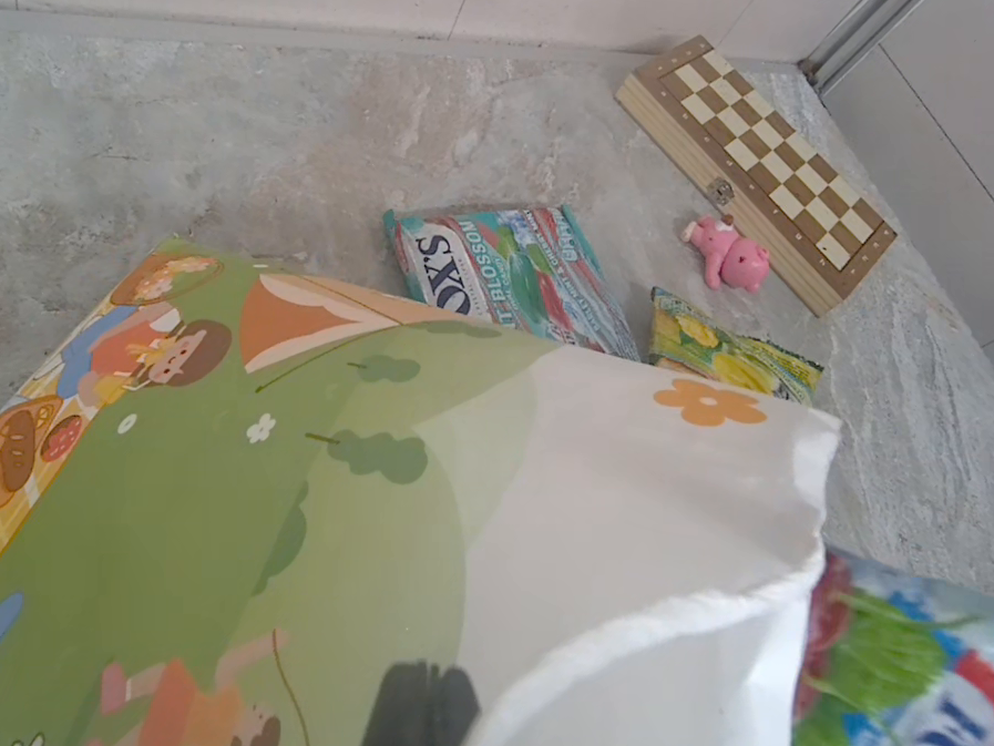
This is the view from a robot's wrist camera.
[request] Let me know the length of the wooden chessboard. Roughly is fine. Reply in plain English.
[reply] It measures roughly 24 centimeters.
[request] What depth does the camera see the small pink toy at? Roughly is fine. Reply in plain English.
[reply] Its depth is about 57 centimeters.
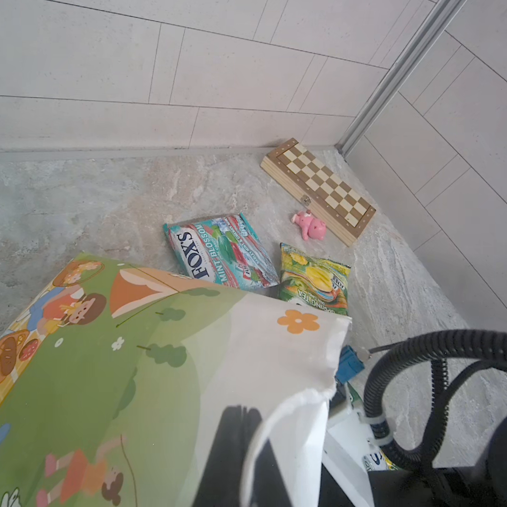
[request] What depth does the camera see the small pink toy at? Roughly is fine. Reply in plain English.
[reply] Its depth is about 61 centimeters.
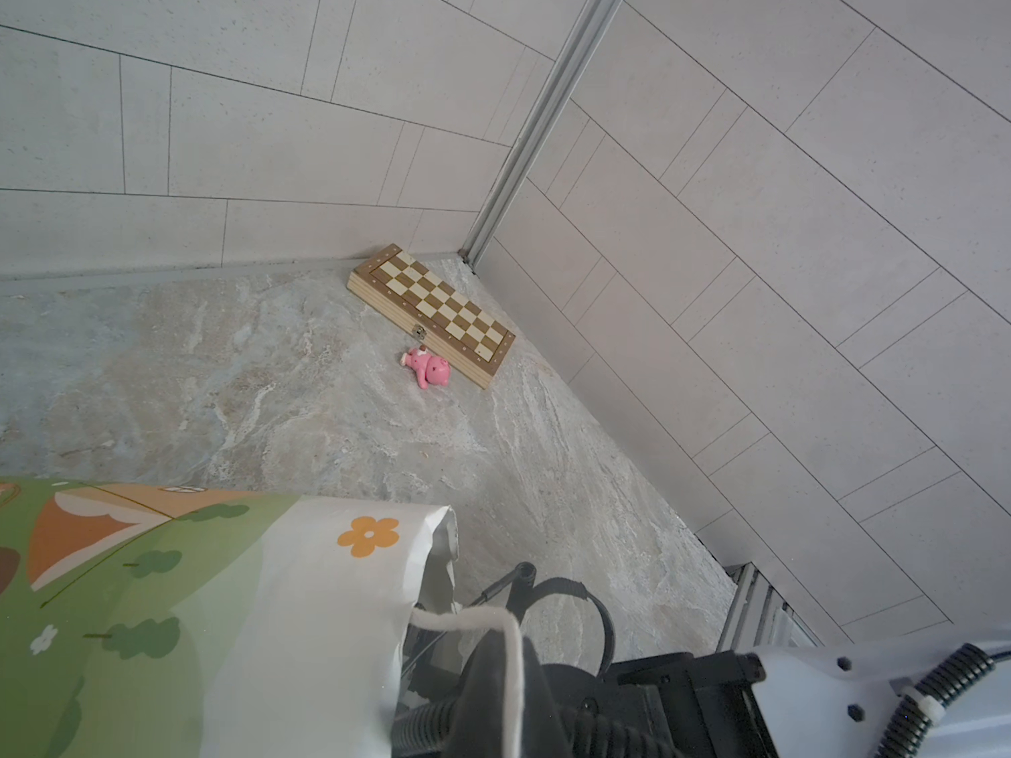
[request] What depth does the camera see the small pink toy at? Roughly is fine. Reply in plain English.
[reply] Its depth is about 60 centimeters.
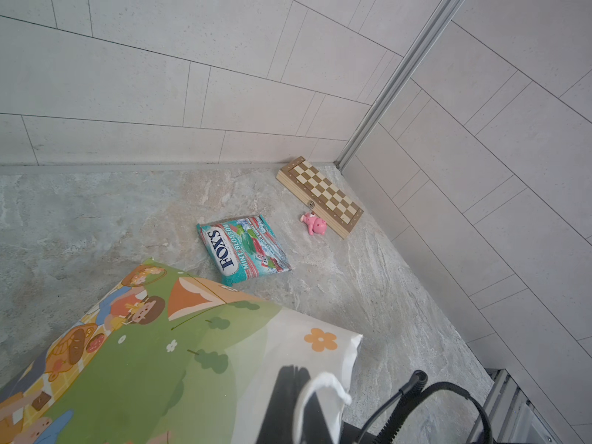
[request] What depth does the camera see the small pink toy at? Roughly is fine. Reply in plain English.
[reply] Its depth is about 62 centimeters.
